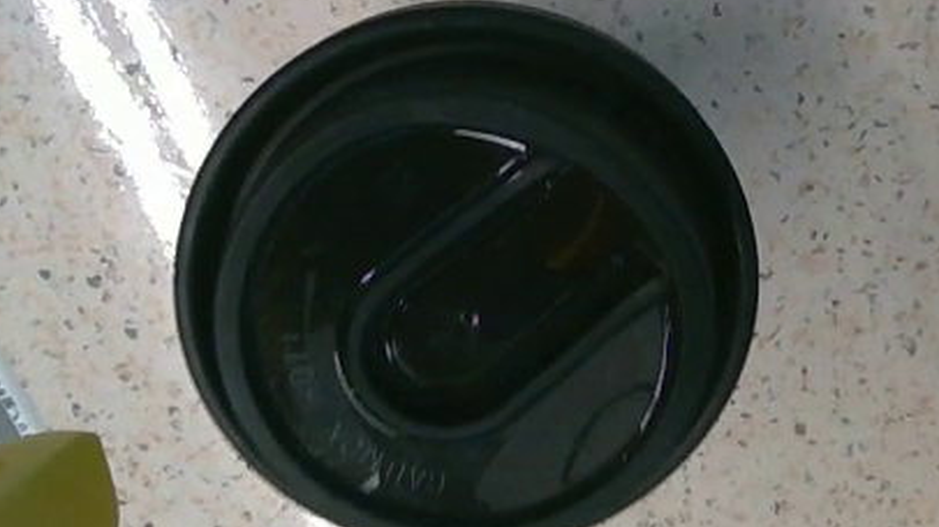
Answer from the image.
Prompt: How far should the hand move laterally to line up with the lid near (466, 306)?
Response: 1.0 centimeters to the left

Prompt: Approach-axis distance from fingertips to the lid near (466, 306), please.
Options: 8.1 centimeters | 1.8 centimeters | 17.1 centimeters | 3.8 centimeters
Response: 3.8 centimeters

